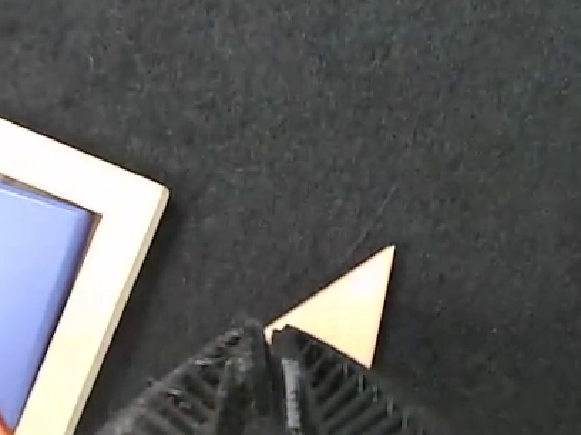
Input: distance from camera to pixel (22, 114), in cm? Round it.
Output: about 15 centimetres
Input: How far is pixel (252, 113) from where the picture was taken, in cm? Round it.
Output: about 15 centimetres
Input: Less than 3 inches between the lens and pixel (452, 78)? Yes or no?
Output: no
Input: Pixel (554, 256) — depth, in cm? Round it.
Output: about 15 centimetres
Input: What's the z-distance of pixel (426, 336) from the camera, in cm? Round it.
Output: about 15 centimetres
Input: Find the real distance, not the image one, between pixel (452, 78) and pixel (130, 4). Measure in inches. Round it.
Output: about 3 inches
